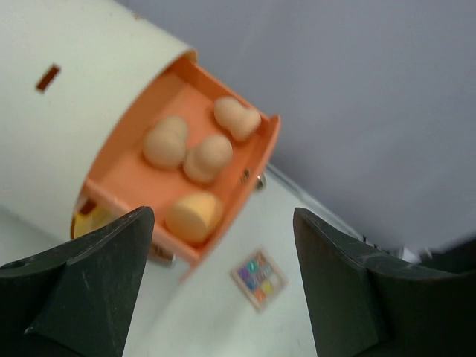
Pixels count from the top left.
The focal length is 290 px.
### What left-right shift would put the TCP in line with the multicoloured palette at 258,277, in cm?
right 4.5cm

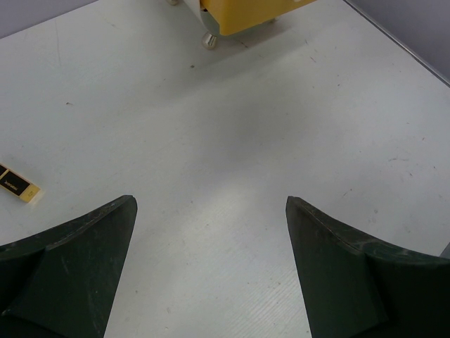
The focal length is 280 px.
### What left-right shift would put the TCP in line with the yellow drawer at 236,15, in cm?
right 2.5cm

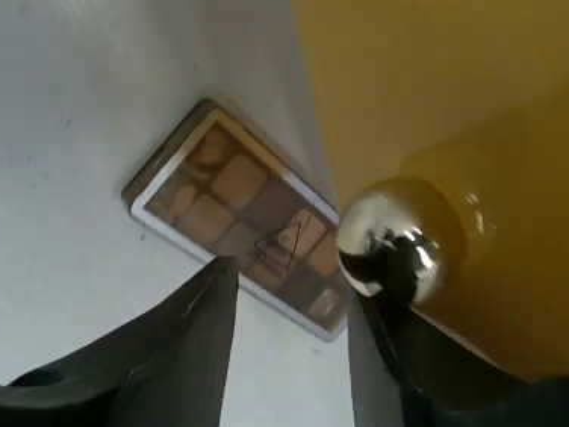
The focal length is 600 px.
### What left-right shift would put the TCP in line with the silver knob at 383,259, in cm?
right 2.0cm

